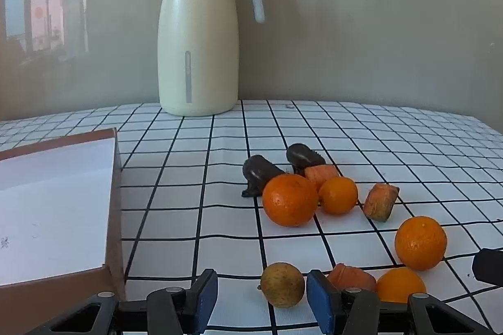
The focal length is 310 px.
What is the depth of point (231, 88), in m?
0.47
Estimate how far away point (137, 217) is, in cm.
24.3
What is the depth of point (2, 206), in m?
0.23
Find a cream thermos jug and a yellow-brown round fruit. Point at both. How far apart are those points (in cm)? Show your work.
Cream thermos jug: pixel (196, 37), depth: about 39.1 cm
Yellow-brown round fruit: pixel (283, 285), depth: about 16.0 cm
Difference across the image: about 30.1 cm
Depth difference = 39.1 - 16.0 = 23.1 cm
Distance = sqrt(difference across the image^2 + depth difference^2) = sqrt(30.1^2 + 23.1^2) = 37.9 cm
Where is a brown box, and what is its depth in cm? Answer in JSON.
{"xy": [15, 207], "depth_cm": 23.3}
